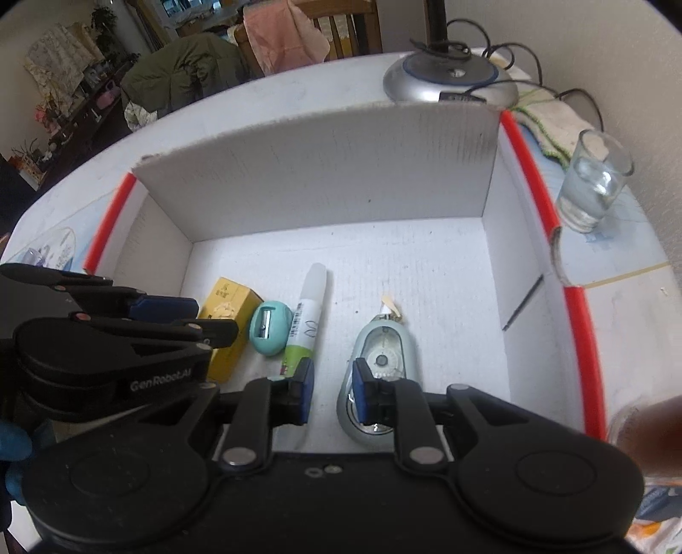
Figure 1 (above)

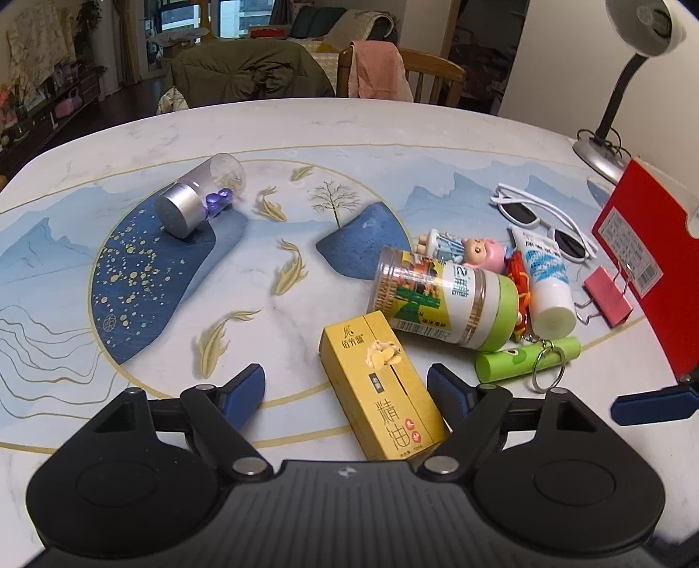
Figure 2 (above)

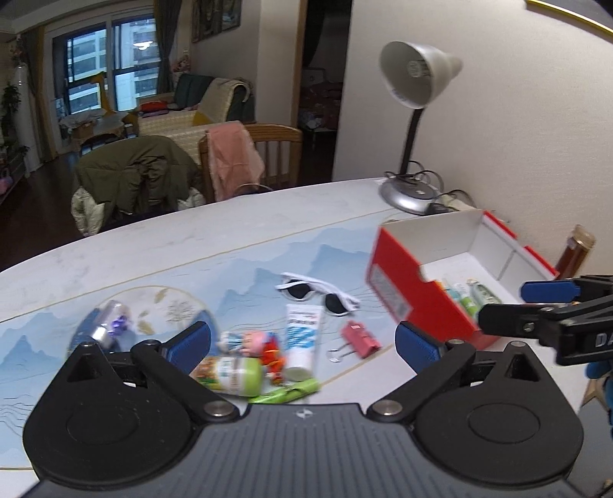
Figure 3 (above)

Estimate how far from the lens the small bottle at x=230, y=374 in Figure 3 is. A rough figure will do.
29 cm or so.
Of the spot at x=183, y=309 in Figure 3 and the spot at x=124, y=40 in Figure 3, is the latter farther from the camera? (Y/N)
Y.
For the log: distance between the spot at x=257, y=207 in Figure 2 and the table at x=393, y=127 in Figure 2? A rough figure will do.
25 cm
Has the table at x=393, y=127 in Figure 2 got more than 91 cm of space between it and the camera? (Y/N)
N.
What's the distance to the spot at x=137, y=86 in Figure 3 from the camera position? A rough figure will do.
Looks like 345 cm.
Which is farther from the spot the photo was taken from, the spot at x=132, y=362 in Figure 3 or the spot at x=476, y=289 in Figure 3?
I'd go with the spot at x=476, y=289 in Figure 3.
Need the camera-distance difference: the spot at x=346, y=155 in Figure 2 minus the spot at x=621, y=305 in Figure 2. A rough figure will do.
The spot at x=346, y=155 in Figure 2 sits 13 cm further back.
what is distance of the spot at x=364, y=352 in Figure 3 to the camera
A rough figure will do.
Its depth is about 36 cm.
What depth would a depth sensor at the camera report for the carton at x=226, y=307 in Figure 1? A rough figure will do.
That's 22 cm.
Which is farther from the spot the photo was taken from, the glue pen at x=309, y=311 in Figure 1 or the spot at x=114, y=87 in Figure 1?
That's the spot at x=114, y=87 in Figure 1.
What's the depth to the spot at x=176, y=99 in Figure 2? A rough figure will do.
Looks like 86 cm.
